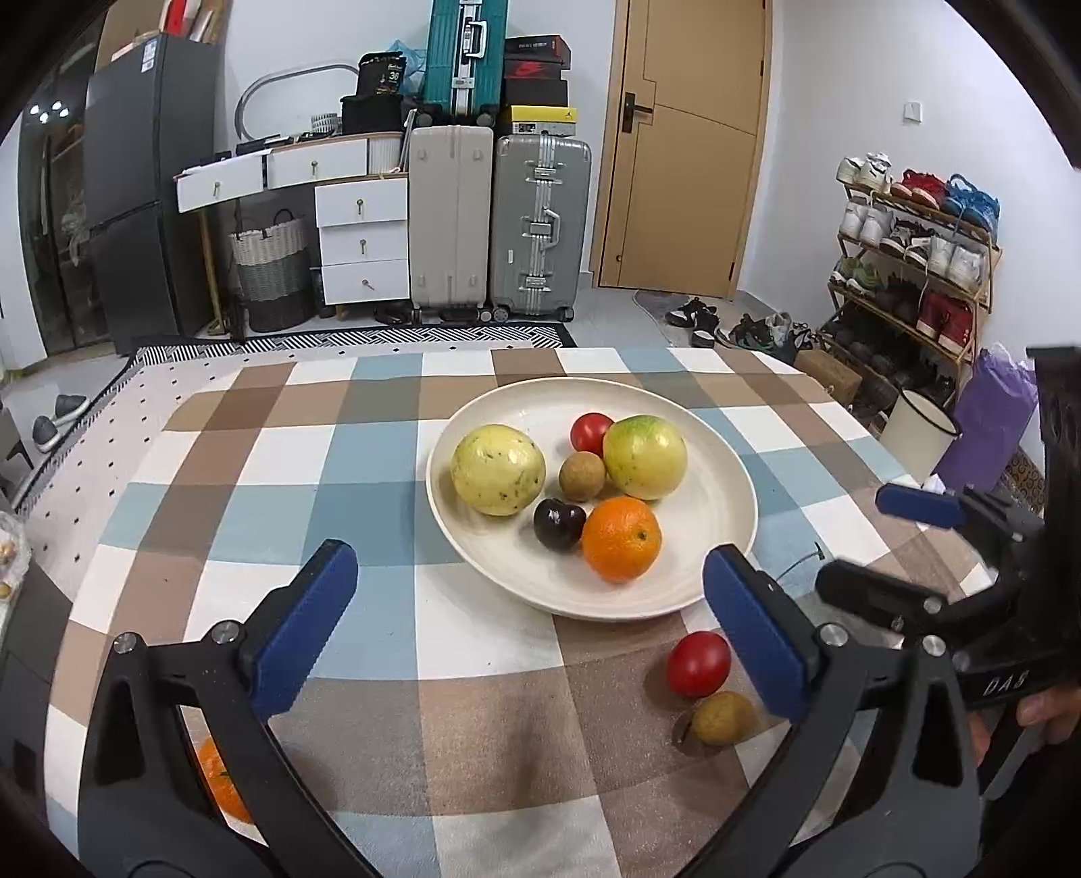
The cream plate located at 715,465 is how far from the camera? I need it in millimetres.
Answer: Approximately 313 millimetres.
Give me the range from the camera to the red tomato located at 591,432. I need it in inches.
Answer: It's roughly 12.4 inches from the lens.
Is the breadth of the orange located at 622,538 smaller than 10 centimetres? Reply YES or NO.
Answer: YES.
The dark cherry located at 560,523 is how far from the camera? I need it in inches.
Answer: Somewhere near 9.7 inches.
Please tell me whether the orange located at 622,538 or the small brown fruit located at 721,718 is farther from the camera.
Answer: The orange is farther.
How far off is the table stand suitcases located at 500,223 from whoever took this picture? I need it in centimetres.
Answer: Looks like 164.3 centimetres.
